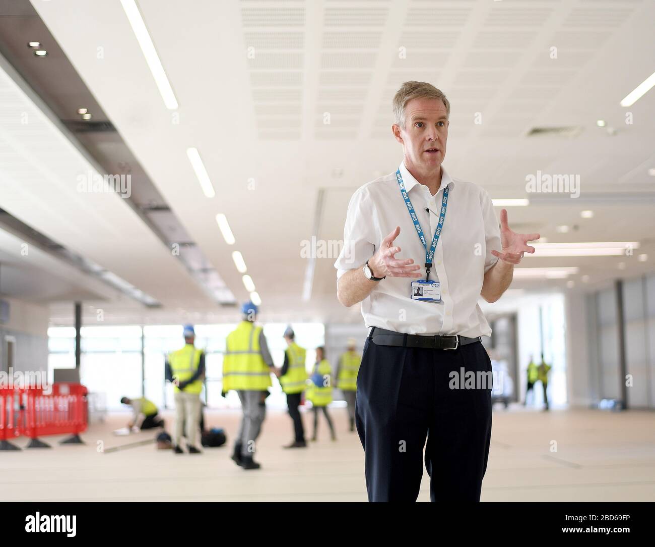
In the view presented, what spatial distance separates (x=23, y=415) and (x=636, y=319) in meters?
19.0

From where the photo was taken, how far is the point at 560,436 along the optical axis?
456 inches

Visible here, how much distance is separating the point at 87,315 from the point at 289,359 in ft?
71.1

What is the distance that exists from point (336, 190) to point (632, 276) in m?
14.7

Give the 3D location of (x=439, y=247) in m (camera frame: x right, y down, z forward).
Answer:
(0.33, -0.08, 1.99)

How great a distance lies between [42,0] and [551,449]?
8.10m

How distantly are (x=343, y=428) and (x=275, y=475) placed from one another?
9.03 m

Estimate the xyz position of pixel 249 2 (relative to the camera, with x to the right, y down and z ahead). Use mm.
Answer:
(-658, -2286, 5637)

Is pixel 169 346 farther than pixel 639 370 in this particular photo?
Yes

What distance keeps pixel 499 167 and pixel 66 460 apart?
24.8 ft

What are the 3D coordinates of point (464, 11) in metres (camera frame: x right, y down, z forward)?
(1.20, -2.28, 5.81)

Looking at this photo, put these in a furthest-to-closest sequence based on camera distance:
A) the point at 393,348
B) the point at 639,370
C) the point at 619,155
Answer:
1. the point at 639,370
2. the point at 619,155
3. the point at 393,348

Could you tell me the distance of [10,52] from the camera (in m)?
7.01

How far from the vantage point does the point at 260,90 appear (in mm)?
7293

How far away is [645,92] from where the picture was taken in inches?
297

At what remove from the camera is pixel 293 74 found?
6914mm

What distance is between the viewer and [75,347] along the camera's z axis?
2462 centimetres

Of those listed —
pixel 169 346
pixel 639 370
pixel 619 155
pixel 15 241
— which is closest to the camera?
pixel 619 155

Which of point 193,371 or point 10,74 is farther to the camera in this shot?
point 193,371

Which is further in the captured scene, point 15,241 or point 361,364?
point 15,241

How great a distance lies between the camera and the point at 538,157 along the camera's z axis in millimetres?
9742

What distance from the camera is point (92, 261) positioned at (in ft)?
55.5

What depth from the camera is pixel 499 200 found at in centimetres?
1211
